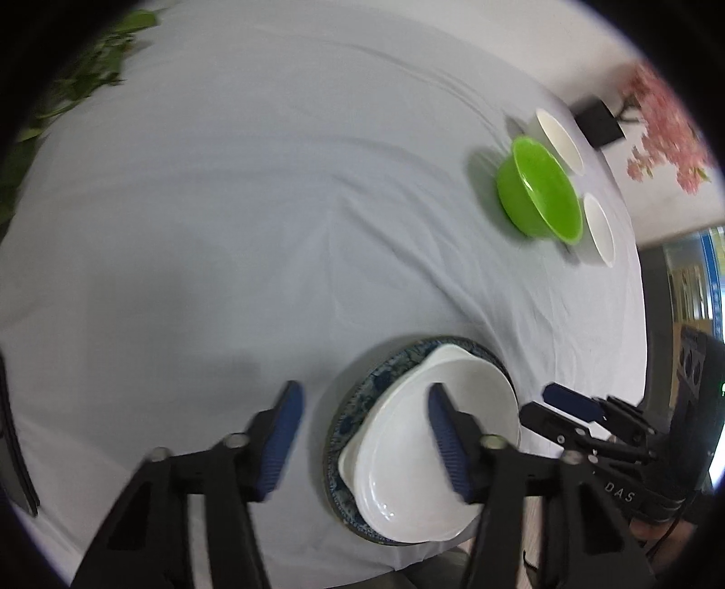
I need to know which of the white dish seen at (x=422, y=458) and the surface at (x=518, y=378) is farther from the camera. surface at (x=518, y=378)
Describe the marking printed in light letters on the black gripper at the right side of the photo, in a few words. Letters reading "DAS"
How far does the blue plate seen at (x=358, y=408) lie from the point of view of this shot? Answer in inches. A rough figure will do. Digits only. 7
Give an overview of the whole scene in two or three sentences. A table covered with a pale, wrinkled cloth holds a white handled dish resting on a dark blue patterned plate, with a green bowl and two white bowls farther off. Black gripper parts with blue pads reach in from the bottom and right edges. Green leaves show at the upper left and pink flowers at the upper right.
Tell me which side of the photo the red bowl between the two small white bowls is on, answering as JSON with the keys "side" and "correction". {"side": "right", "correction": "The bowl between the two small white bowls is green, not red."}
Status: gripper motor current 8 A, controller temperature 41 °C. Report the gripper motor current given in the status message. The gripper motor current is 8 A.
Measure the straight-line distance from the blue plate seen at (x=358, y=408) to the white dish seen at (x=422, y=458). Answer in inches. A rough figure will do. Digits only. 3
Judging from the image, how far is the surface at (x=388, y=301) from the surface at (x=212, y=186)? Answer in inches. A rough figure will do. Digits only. 6
